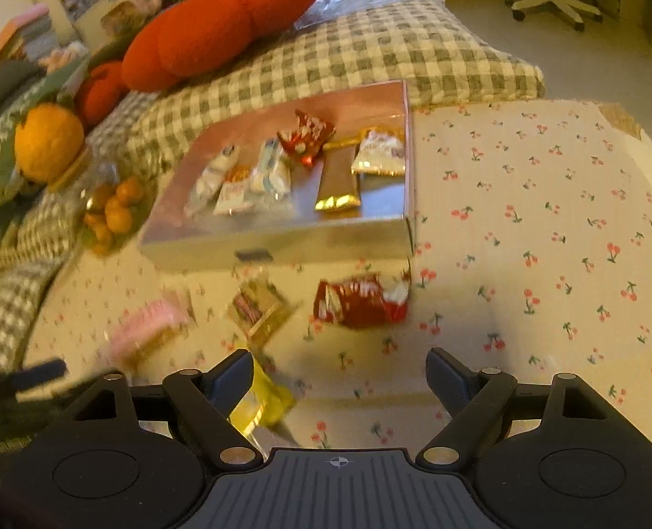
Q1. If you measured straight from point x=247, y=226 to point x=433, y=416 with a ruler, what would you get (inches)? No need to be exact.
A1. The real-world distance between point x=247, y=226 and point x=433, y=416 is approximately 9in.

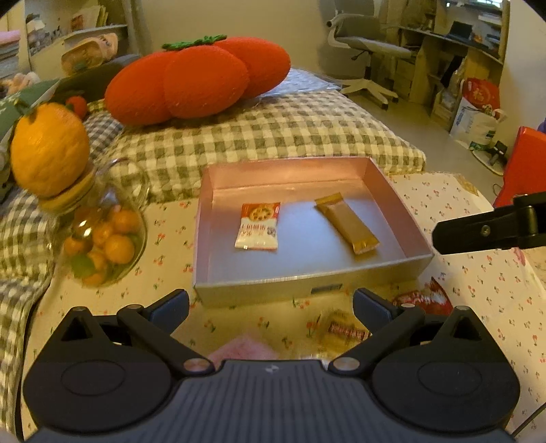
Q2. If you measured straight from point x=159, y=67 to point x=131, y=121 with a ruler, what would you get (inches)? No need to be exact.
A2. The real-world distance between point x=159, y=67 and point x=131, y=121 is approximately 4in.

